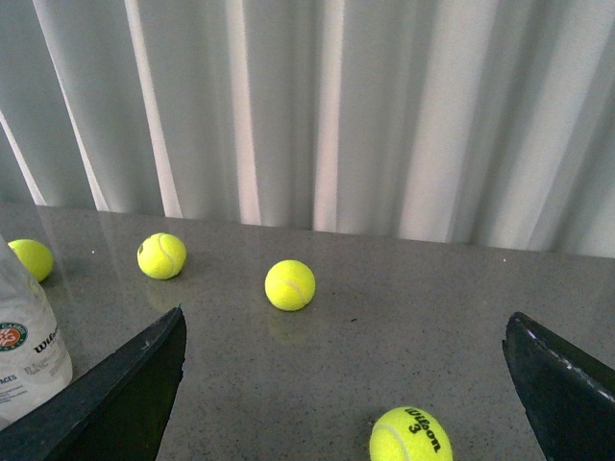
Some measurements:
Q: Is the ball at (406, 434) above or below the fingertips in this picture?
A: Below
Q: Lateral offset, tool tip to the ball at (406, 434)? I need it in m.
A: Right: 0.069 m
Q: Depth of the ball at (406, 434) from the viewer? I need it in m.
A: About 0.297 m
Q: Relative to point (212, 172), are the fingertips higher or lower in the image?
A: Lower
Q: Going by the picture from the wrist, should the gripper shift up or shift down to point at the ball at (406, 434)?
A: Down
